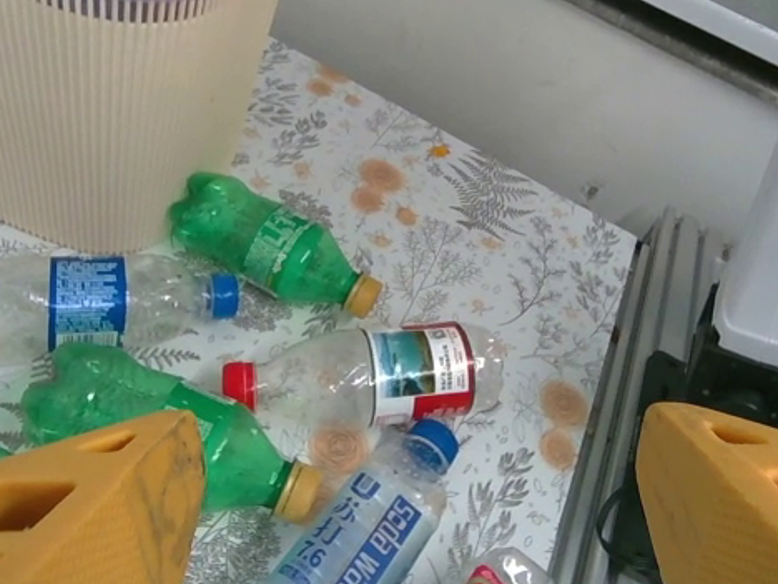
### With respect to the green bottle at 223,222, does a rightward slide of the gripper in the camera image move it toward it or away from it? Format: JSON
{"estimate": "away from it"}

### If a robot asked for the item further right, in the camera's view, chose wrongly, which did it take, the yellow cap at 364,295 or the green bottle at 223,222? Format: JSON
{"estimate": "the green bottle"}

